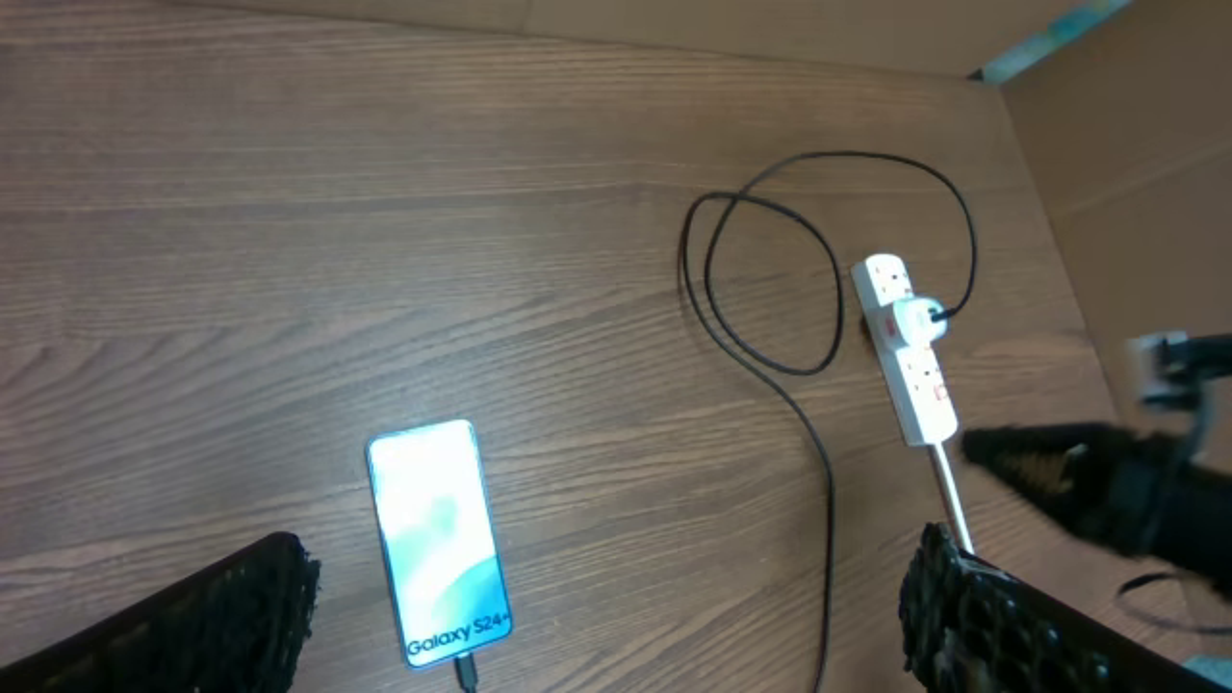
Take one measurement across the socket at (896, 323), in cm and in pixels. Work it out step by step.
Real size: about 20.6 cm
Edge pixels: (874, 257), (936, 443)
Size in the image = sqrt((936 - 874)^2 + (443 - 257)^2) = 196 px
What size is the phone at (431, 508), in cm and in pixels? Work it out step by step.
Real size: about 15.8 cm
Edge pixels: (416, 428), (460, 653)
Size in the image = sqrt((460 - 416)^2 + (653 - 428)^2) = 229 px
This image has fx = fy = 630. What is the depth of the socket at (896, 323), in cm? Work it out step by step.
Distance = focal length * real size / size in the image = 630 * 20.6 / 196 = 66.2 cm
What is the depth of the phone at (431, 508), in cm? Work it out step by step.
Distance = focal length * real size / size in the image = 630 * 15.8 / 229 = 43.5 cm
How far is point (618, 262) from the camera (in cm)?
56.9
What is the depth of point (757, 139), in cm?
68.3
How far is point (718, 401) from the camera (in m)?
0.578
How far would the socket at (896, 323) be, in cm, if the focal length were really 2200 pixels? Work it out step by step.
Distance = focal length * real size / size in the image = 2200 * 20.6 / 196 = 231.2 cm
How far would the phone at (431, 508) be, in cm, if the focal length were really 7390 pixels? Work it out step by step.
Distance = focal length * real size / size in the image = 7390 * 15.8 / 229 = 509.9 cm
